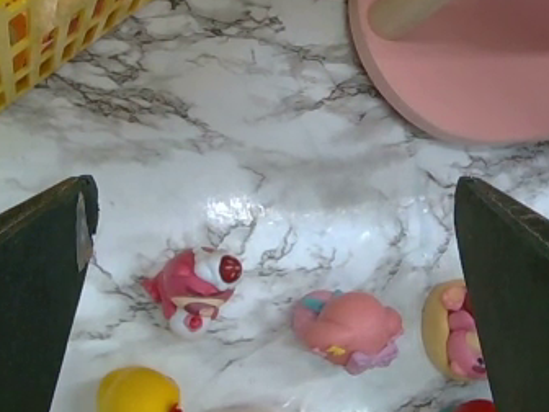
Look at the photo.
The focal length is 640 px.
**Question:** Swinging the camera to the left, is the pink-and-white figurine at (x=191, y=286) lost from view earlier or later than the middle of the current shot?
**Answer:** later

**Question:** Swinging the camera to the right, is the pink-and-white figurine lost from view later or earlier than the middle of the current shot?
**Answer:** earlier

